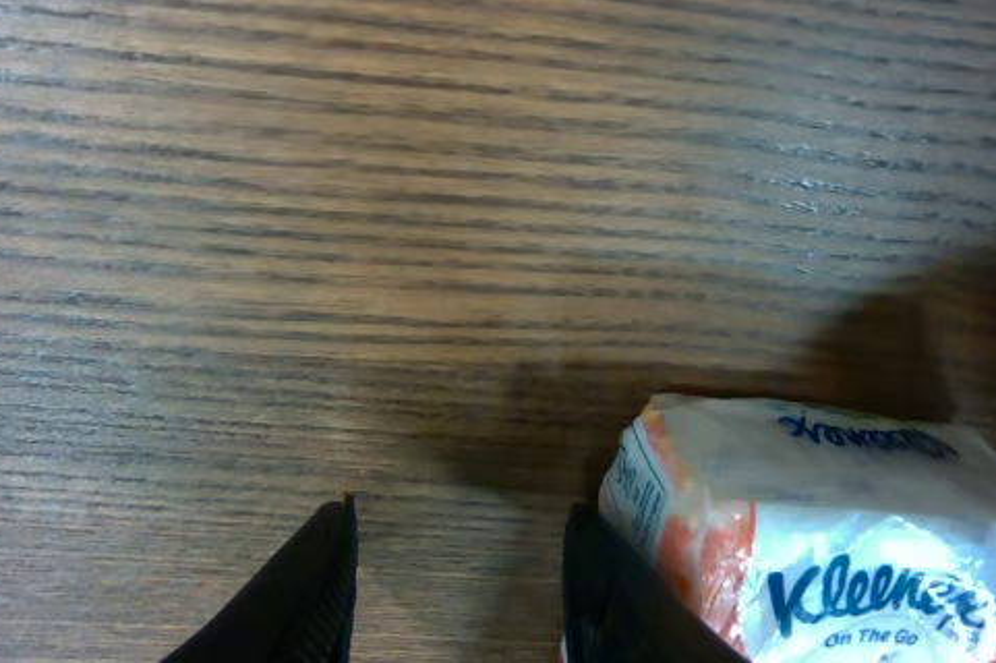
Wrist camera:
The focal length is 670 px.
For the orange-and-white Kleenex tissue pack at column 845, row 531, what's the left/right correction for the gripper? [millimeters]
44 millimeters right
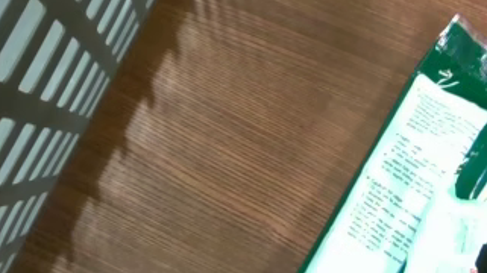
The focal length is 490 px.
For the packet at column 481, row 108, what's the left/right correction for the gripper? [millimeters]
170 millimeters right
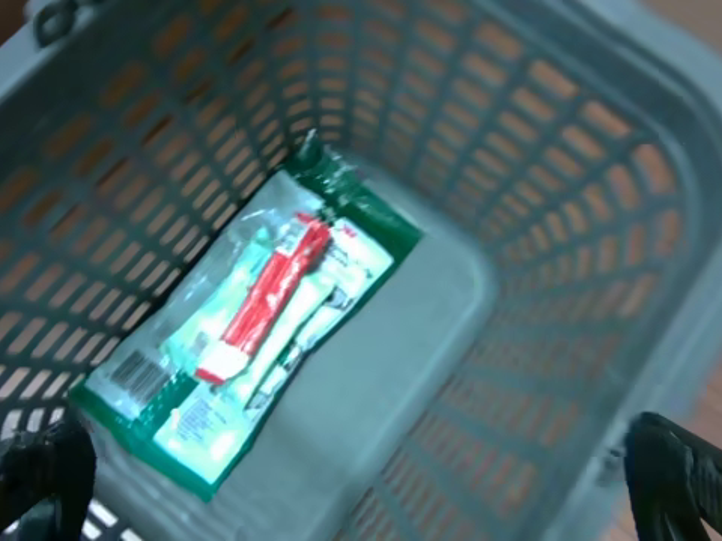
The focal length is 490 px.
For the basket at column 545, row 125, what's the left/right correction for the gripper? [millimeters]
99 millimeters right
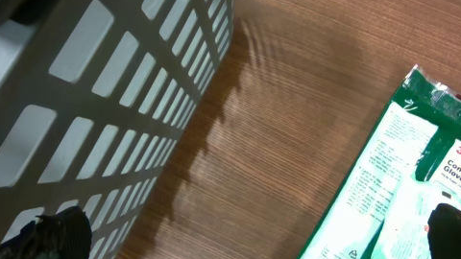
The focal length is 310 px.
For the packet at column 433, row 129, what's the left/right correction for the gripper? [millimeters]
171 millimeters right
